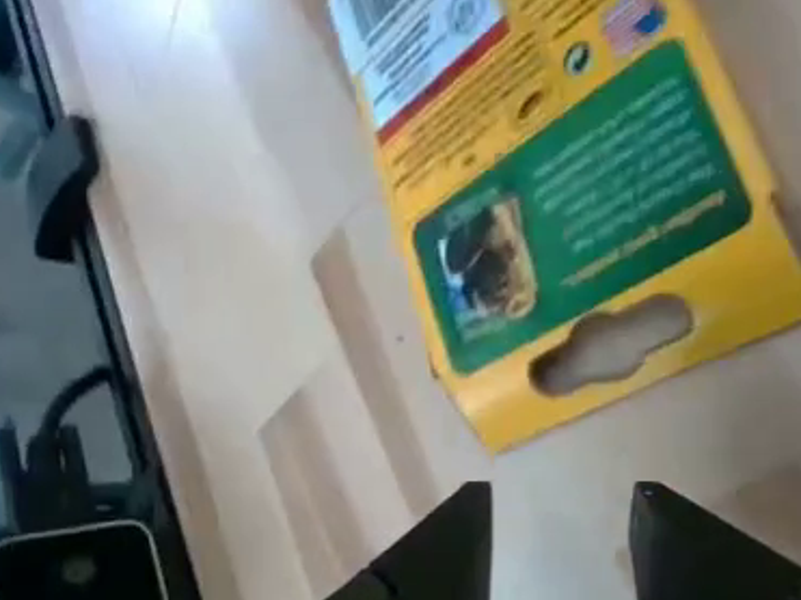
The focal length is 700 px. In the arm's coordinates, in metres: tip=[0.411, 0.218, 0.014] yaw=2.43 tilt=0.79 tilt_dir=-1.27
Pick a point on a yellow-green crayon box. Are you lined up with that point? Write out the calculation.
Yellow-green crayon box: at (577, 173)
Spot straight below the gripper: (630, 497)
Gap right in the image ≈ -0.003 m
Gap up in the image ≈ 0.056 m
Image right, in the arm's axes = (cos(yaw), sin(yaw)) = (cos(2.43), sin(2.43)) = (-0.757, 0.653)
Image up, in the arm's axes = (-sin(yaw), cos(yaw)) = (-0.653, -0.757)
Move = gap right · image right + gap up · image up = -0.003 · (-0.757, 0.653) + 0.056 · (-0.653, -0.757) = (-0.034, -0.044) m
Goal = tip + move = (0.411, 0.218) + (-0.034, -0.044) = (0.377, 0.174) m
Length of the move = √((-0.034)² + (-0.044)²) = 0.056 m
Lined up (within 0.02 m)? 0.056 ≥ 0.02, so no
